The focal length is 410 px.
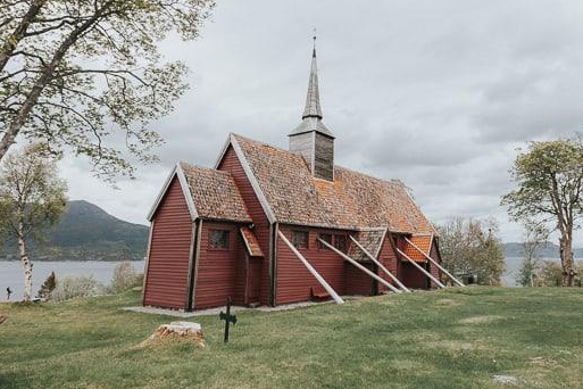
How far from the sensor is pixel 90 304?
934 inches

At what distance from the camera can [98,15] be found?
44.1 ft

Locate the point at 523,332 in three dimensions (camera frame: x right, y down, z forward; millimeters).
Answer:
(7386, 4379, 12332)

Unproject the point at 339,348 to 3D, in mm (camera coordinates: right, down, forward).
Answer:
(1352, 4105, 11091)

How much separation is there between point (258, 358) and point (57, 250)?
26853 millimetres

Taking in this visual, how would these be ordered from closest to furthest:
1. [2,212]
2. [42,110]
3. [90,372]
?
[90,372] < [42,110] < [2,212]

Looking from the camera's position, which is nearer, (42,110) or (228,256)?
(42,110)

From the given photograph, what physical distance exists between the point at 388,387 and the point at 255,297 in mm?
14560

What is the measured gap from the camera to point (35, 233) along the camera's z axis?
32939 mm

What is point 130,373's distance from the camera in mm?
9294

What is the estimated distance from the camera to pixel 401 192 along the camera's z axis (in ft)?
124

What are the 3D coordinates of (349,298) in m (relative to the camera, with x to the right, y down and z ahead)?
(3.75, 6.41, 25.43)

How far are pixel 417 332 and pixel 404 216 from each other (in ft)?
72.5

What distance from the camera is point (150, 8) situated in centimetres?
1367

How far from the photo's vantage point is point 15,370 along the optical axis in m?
10.0

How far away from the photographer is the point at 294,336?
12.8m

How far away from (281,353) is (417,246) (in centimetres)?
2398

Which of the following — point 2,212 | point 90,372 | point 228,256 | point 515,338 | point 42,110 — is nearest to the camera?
point 90,372

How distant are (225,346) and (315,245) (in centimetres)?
1369

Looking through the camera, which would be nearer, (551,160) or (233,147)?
(233,147)

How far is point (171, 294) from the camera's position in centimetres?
2096

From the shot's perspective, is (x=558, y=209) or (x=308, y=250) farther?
(x=558, y=209)

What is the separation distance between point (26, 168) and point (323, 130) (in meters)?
21.3
